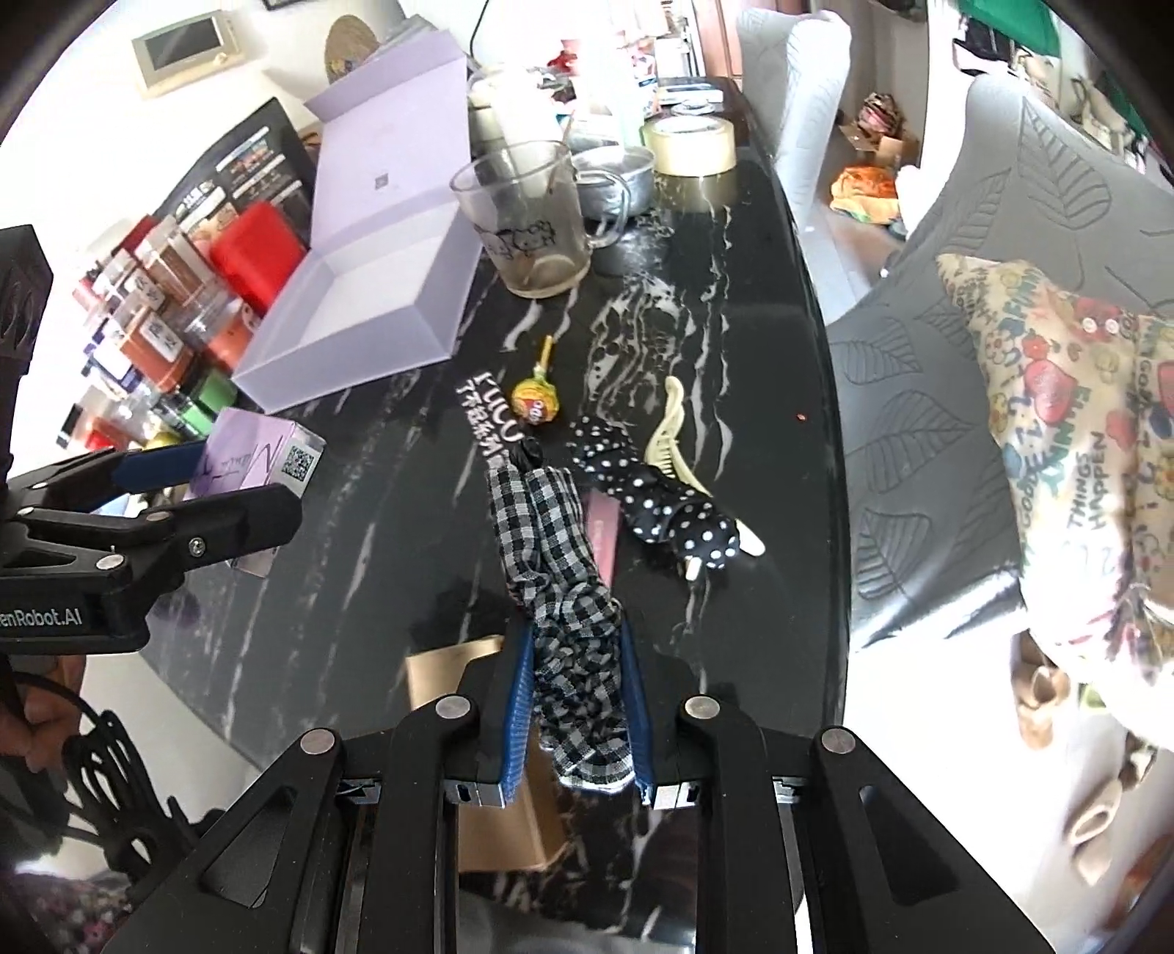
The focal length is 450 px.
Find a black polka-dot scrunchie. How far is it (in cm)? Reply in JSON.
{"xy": [666, 511], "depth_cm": 18.4}
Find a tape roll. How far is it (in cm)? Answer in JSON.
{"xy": [687, 144], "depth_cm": 35.3}
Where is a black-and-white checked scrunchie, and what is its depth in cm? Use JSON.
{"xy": [548, 561], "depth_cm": 11.9}
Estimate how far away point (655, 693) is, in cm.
8.1
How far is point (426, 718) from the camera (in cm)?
7.1
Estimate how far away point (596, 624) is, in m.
0.110
